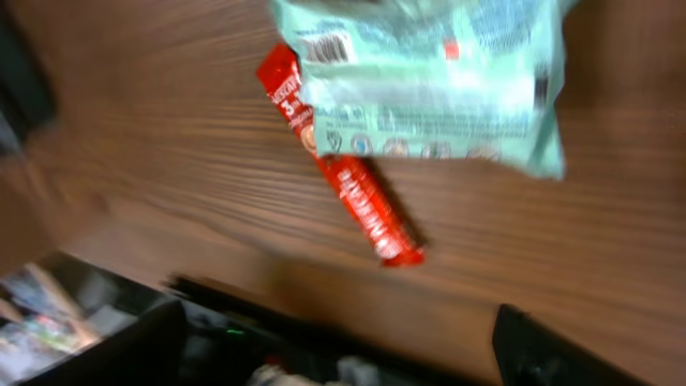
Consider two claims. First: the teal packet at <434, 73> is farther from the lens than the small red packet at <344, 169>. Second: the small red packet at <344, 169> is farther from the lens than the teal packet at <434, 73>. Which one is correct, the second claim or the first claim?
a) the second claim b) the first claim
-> a
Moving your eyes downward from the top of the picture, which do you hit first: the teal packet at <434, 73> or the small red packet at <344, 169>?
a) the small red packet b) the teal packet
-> b
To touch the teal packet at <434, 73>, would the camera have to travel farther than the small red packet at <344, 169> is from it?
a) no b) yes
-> a
